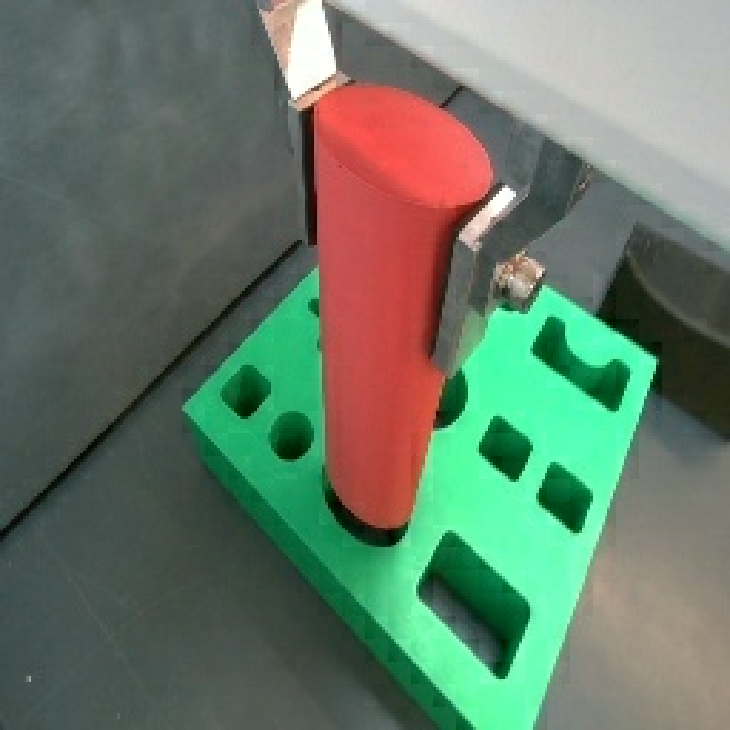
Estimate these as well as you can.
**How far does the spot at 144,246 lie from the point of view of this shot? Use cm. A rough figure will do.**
Approx. 34 cm.

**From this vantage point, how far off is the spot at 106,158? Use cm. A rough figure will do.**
Approx. 32 cm.

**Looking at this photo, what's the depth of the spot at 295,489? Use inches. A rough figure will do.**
Approx. 10 in.

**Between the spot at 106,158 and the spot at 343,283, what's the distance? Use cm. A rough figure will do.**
Approx. 27 cm.

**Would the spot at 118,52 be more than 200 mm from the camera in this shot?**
Yes.

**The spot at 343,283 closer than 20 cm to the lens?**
Yes.

